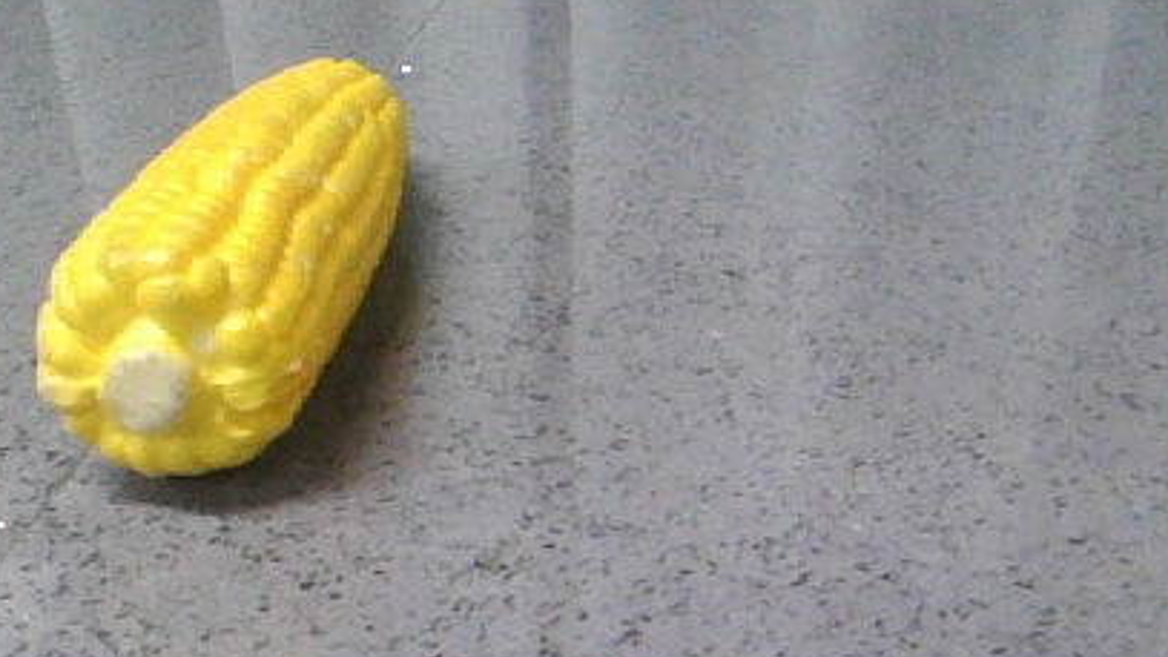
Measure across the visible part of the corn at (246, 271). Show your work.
Physical size ≈ 5.1 cm
Edges: (143, 169), (332, 357)
Size in pixels = sqrt((332 - 143)^2 + (357 - 169)^2) = 267 px
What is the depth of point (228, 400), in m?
0.245
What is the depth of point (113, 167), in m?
0.406
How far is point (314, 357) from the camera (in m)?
0.258
